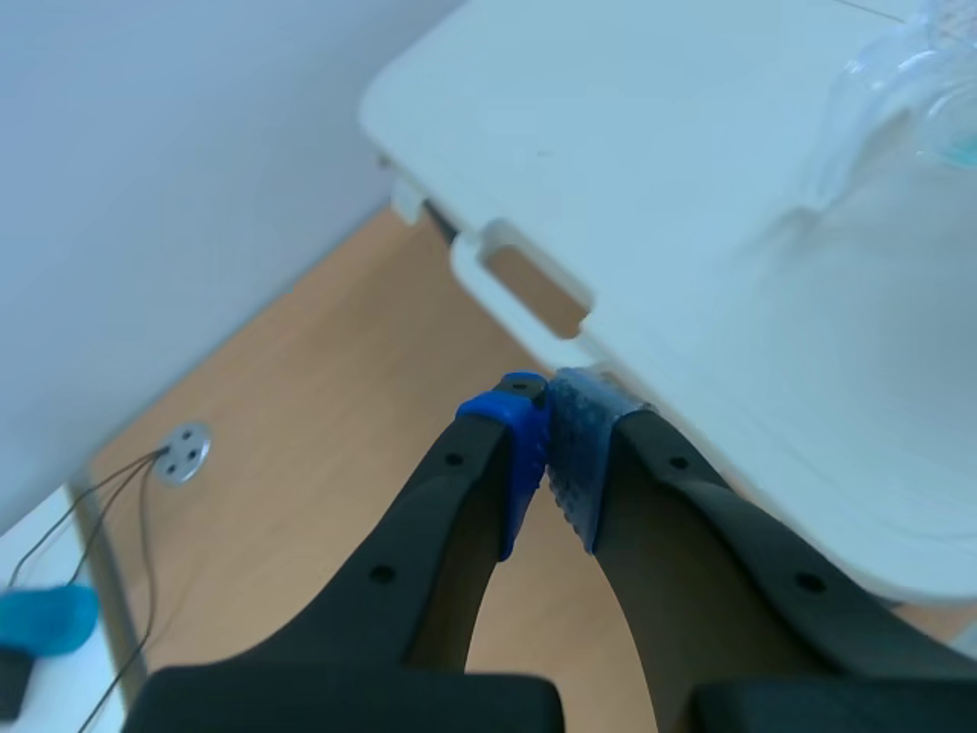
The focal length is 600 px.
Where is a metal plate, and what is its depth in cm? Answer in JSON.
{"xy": [188, 443], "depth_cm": 68.3}
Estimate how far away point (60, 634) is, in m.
0.589
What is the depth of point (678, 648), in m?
0.084
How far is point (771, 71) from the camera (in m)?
0.363
